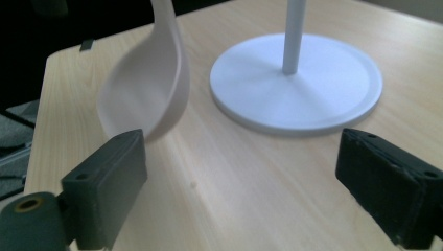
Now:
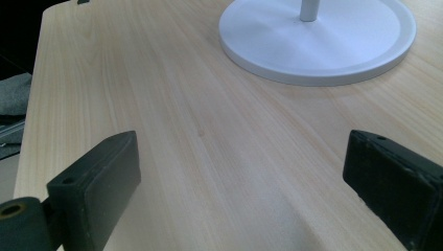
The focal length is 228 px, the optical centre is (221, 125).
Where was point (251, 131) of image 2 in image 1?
[239, 182]
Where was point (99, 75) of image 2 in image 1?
[99, 124]
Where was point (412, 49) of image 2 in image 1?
[380, 101]
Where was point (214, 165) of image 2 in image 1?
[205, 217]
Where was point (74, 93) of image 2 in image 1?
[75, 143]
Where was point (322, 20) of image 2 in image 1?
[302, 73]
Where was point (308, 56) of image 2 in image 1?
[290, 109]
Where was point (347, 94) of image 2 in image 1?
[325, 145]
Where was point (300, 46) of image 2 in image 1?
[283, 98]
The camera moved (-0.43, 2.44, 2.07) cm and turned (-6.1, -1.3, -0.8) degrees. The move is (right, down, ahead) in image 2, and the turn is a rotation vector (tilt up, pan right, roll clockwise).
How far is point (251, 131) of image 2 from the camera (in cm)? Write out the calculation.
In image 1: (239, 182)
Lens distortion: small
Without the rotation = (239, 182) rotated by (6.1, 1.3, 0.8) degrees = (243, 157)
Shift in y = 157 − 131 = 26 px
Pixels from centre = 157 − 125 = 32 px
Depth = (focal length × move down − pixels from centre × move ahead) / shift = (228 × 2.44 − 32 × 2.07) / 26 = (556.32 − 66.24) / 26 = 490.08 / 26 = 18.8 cm
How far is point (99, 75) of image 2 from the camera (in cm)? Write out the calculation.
In image 1: (99, 124)
Lens distortion: small
Without the rotation = (99, 124) rotated by (6.1, 1.3, 0.8) degrees = (105, 98)
Shift in y = 98 − 75 = 23 px
Pixels from centre = 98 − 125 = -27 px
Depth = (focal length × move down − pixels from centre × move ahead) / shift = (228 × 2.44 − (-27) × 2.07) / 23 = (556.32 − (-55.89)) / 23 = 612.21 / 23 = 26.6 cm
